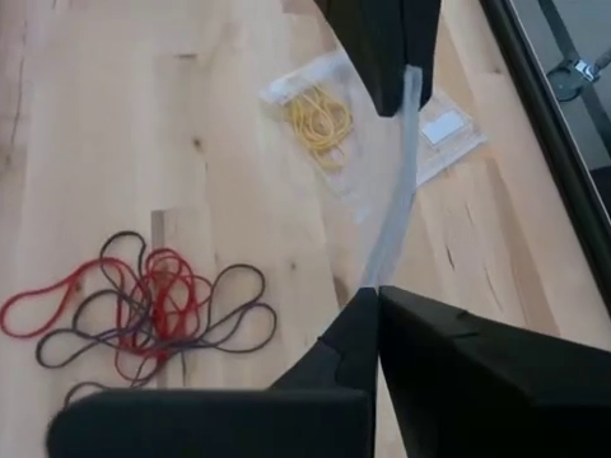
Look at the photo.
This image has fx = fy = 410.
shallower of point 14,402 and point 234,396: point 234,396
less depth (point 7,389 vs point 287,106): point 7,389
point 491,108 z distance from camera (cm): 39.8
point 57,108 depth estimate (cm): 35.4
